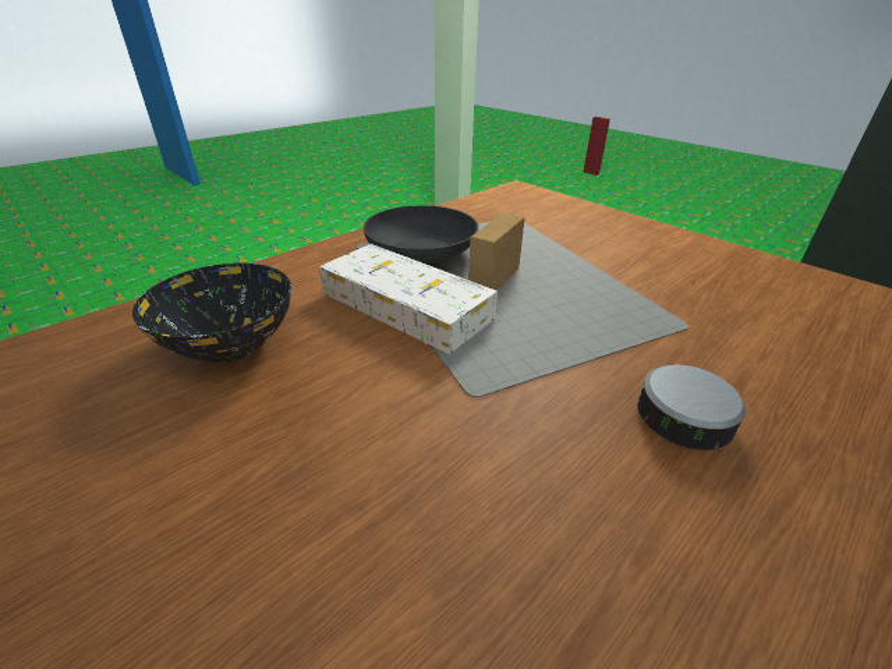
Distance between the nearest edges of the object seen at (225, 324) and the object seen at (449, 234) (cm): 15.8
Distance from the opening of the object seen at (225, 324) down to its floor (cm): 6.1
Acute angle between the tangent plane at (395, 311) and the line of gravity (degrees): 0
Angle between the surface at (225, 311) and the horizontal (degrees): 46
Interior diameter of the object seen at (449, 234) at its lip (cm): 16.9
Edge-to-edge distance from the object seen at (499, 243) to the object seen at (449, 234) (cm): 3.2
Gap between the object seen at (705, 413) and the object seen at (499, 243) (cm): 23.2
